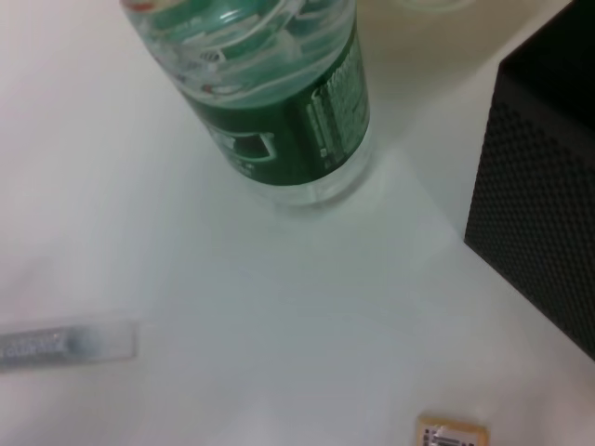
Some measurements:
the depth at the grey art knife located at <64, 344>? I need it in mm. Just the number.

217

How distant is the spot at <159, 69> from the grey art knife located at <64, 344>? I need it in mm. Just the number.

132

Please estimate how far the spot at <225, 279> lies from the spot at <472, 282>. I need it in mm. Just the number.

95

